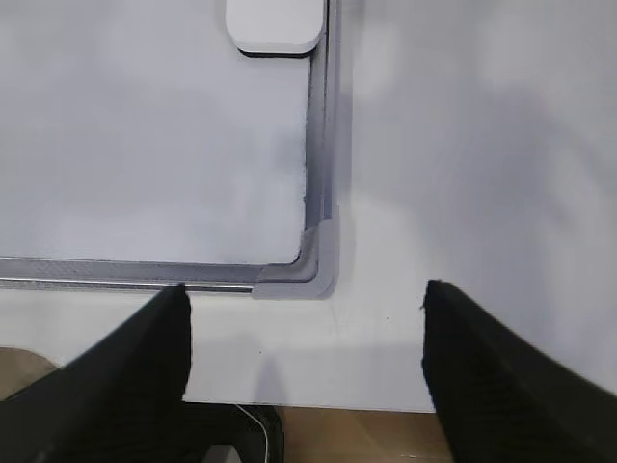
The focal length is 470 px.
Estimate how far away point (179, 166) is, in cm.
31.1
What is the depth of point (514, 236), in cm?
30.6
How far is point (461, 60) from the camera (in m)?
0.34
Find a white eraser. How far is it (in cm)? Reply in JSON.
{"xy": [262, 26], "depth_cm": 30.8}
